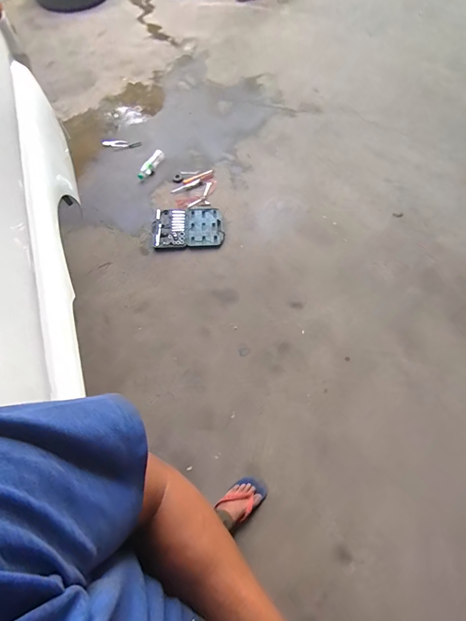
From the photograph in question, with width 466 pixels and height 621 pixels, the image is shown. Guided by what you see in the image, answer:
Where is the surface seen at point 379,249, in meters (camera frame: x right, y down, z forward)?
(0.726, -0.301, 1.640)

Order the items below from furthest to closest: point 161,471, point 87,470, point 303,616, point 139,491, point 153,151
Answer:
point 153,151, point 303,616, point 161,471, point 139,491, point 87,470

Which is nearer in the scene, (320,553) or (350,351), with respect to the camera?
(320,553)

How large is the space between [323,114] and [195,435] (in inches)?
77.60

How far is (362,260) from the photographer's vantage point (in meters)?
1.624

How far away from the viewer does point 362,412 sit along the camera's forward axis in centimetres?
129.3

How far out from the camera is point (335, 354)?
1433 millimetres

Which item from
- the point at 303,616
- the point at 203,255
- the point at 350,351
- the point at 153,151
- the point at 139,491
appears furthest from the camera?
the point at 153,151

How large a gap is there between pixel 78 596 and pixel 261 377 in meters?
1.242

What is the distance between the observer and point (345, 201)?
5.912 ft

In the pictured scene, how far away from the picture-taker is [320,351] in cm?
143.9

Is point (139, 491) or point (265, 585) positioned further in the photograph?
point (265, 585)

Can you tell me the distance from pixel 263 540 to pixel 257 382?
55.3cm

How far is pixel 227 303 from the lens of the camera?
1.522 meters

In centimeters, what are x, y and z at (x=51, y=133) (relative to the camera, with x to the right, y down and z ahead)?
(-57.2, -55.8, 104.2)

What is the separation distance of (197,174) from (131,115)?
623mm

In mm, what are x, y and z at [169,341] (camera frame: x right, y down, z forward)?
(-281, 137, 1461)

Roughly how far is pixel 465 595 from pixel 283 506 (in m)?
0.631

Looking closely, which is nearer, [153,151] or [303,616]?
[303,616]

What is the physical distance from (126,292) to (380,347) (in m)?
1.181

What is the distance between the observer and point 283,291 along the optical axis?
1.545 metres

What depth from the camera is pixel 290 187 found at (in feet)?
6.097

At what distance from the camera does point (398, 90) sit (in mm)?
1963
